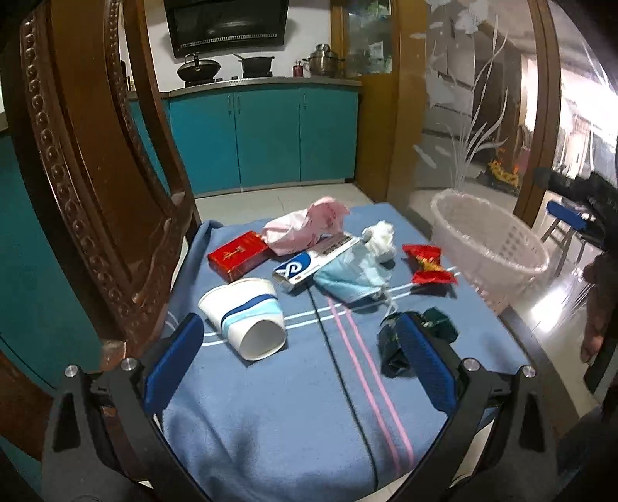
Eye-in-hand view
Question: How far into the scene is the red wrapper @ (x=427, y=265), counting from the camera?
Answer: About 0.271 meters

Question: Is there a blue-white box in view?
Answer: Yes

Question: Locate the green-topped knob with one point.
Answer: Green-topped knob not found

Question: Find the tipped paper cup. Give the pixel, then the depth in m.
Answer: (x=247, y=319), 0.210 meters

